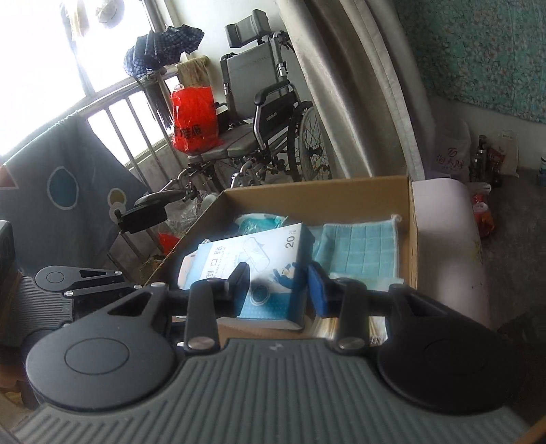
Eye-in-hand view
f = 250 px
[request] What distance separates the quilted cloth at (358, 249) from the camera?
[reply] 42.0 cm.
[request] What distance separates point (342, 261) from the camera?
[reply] 41.6 cm.
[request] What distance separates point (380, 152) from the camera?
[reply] 80.4 cm.
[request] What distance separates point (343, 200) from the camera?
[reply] 43.7 cm.
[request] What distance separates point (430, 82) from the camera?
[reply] 101.3 cm.
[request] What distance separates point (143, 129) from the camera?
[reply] 142.3 cm.
